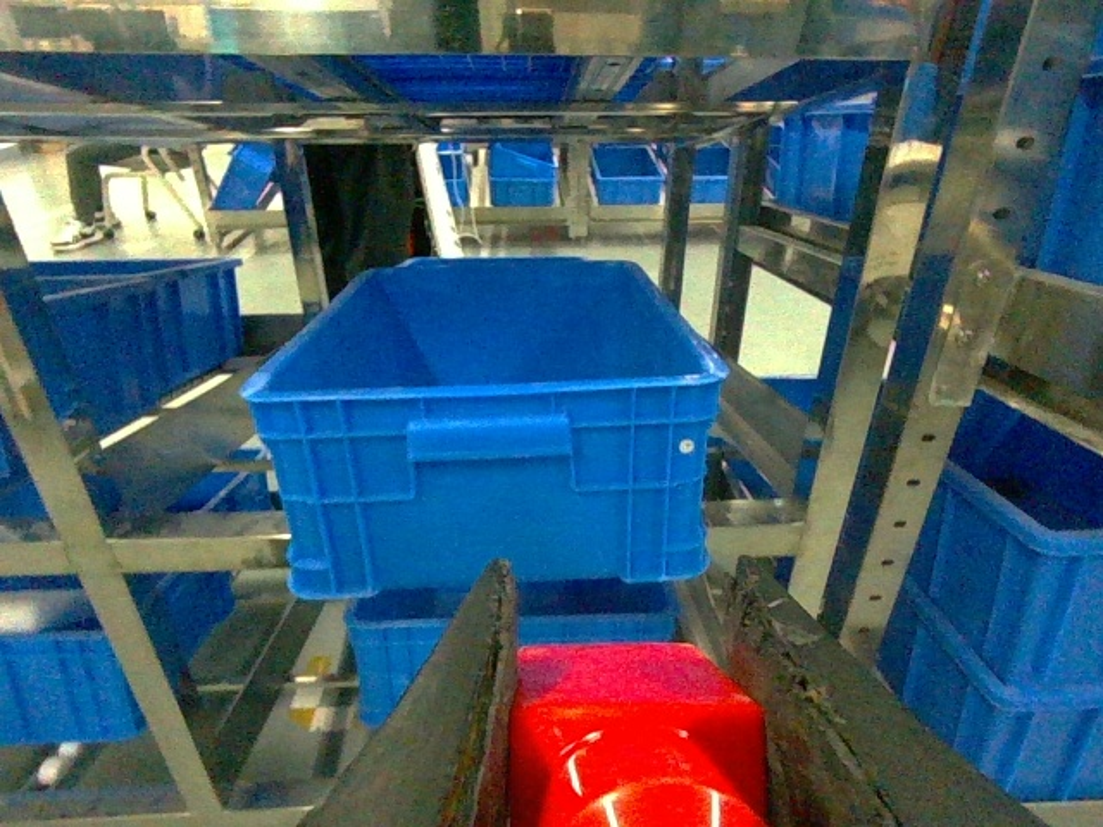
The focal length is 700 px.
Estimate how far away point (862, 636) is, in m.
0.75
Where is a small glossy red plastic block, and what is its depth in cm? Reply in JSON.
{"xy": [629, 733], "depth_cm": 7.5}
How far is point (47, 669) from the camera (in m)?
0.84
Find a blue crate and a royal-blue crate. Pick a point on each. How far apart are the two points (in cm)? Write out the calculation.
Blue crate: at (466, 414), depth ≈ 44.9 cm
Royal-blue crate: at (1031, 739), depth ≈ 68.3 cm
Difference in the image plane ≈ 61.5 cm
Depth difference = 68.3 − 44.9 = 23.4 cm
Total distance = √(difference in the image plane² + depth difference²) = √(61.5² + 23.4²) = 65.8 cm
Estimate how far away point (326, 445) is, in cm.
45.7
